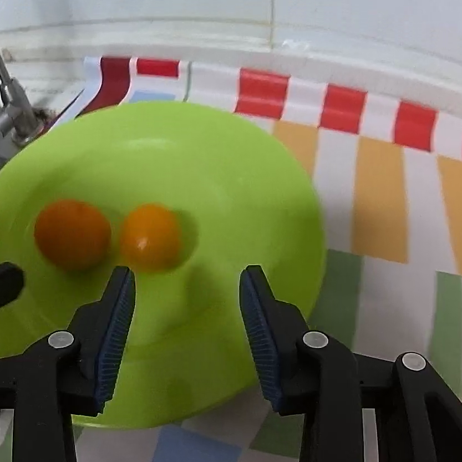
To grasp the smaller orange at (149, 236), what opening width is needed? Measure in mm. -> 31 mm.
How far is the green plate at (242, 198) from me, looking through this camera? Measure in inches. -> 7.9 in.
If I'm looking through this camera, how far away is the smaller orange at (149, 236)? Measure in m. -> 0.169 m.
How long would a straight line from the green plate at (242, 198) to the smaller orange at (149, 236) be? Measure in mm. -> 63 mm.
